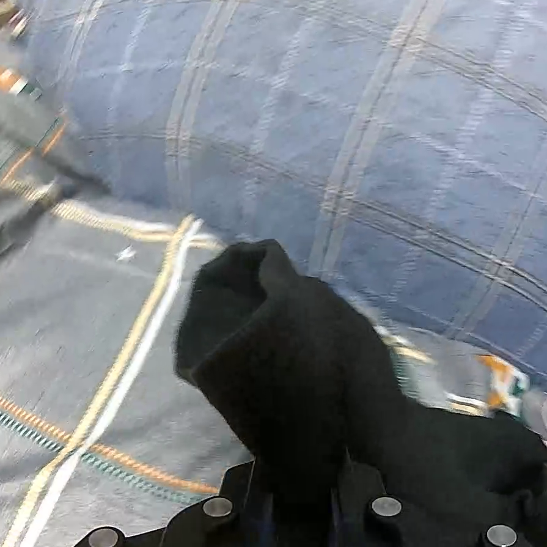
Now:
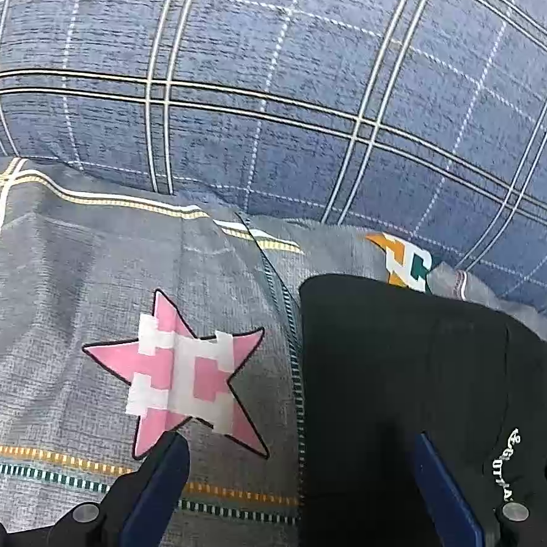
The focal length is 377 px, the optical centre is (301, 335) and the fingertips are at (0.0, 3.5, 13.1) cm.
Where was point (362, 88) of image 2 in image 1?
[499, 232]
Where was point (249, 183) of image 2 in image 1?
[393, 294]
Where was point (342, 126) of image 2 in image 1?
[478, 261]
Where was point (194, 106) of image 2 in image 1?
[362, 221]
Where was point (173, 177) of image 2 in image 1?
[329, 273]
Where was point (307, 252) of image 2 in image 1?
[434, 363]
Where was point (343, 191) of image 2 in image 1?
[467, 315]
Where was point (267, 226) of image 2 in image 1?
[404, 334]
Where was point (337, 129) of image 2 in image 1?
[474, 264]
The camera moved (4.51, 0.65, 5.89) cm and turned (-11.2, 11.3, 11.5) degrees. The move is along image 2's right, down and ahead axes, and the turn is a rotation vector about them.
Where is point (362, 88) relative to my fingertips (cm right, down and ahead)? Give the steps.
Same point in image 1: (499, 232)
Lens distortion: too large to triangulate
Depth by eye ≈ 22.7 cm
Right of the camera ≈ 4.4 cm
Down from the camera ≈ -17.9 cm
From the fingertips = (right, down, depth) - fingertips = (4.4, -17.9, 22.7) - (0.0, 3.5, 13.1) = (4.4, -21.4, 9.6) cm
Would closing now pinch that exact spot? no
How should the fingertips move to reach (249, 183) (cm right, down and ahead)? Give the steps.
Same point in image 1: (393, 294)
Lens distortion: too large to triangulate
Depth by eye ≈ 28.7 cm
Right of the camera ≈ -4.2 cm
Down from the camera ≈ -12.4 cm
From the fingertips = (right, down, depth) - fingertips = (-4.2, -12.4, 28.7) - (0.0, 3.5, 13.1) = (-4.2, -15.9, 15.6) cm
Would closing now pinch that exact spot? no
